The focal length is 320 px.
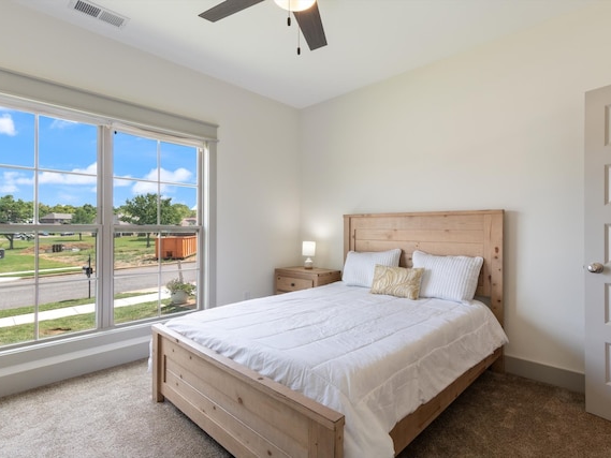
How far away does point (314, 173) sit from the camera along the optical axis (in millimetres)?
4202

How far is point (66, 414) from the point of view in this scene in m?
2.05

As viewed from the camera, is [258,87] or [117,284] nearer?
[117,284]

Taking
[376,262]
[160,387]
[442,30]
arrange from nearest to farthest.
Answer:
[160,387], [442,30], [376,262]

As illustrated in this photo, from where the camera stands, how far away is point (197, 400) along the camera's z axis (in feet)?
6.04

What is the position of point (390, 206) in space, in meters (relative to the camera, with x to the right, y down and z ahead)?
(0.91, -0.24, 3.45)

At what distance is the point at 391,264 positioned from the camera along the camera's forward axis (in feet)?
10.3

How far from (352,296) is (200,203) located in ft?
6.16

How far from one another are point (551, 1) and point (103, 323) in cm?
426

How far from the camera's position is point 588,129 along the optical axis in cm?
203

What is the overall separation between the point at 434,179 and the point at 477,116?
65 cm

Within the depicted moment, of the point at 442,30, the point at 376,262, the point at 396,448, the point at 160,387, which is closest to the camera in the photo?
the point at 396,448

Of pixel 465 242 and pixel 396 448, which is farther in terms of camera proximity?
pixel 465 242

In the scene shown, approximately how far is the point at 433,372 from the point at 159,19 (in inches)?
121

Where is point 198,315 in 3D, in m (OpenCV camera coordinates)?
(-0.73, 0.60, 2.22)

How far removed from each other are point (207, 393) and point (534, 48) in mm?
3375

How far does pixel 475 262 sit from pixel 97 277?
317cm

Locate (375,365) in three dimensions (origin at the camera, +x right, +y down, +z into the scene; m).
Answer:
(0.31, 0.60, 1.42)

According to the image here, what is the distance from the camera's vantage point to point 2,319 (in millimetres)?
2472

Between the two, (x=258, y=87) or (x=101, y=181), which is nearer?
(x=101, y=181)

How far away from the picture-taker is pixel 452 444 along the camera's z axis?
5.69 ft

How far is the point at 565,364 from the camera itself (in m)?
2.38

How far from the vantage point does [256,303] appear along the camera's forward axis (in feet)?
8.32
